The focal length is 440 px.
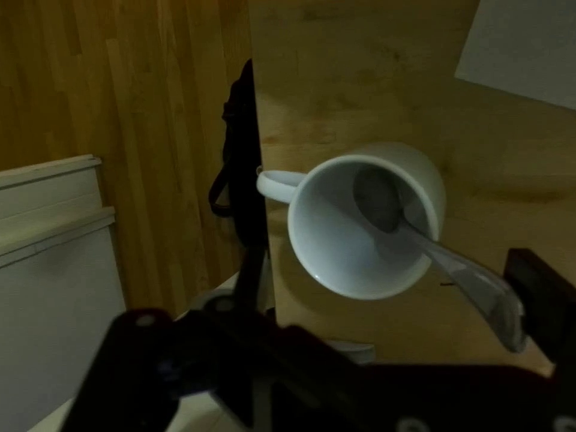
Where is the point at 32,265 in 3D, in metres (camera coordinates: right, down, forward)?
(-0.801, 0.156, 1.403)

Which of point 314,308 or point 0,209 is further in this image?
point 0,209

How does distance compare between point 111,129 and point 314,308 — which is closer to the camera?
point 314,308

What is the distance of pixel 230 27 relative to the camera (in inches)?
51.01

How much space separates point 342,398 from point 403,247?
20.1 cm

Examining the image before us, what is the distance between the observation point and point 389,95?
0.991 ft

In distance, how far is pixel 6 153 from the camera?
1840 millimetres

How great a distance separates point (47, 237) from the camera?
1.430m

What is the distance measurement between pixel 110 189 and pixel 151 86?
1.434 feet

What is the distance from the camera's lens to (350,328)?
36.6 cm

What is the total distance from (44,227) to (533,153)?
1.517m

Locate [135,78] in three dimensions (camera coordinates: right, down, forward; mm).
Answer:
(-503, -457, 1476)

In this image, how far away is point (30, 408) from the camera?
4.737ft

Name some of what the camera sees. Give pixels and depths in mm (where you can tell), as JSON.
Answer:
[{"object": "spoon", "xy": [464, 276]}, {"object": "white mug", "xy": [326, 236], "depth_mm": 274}]

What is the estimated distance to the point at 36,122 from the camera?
1715 millimetres

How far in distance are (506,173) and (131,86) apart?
1.438 metres

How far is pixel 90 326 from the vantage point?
64.43 inches

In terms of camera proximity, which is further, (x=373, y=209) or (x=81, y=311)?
(x=81, y=311)
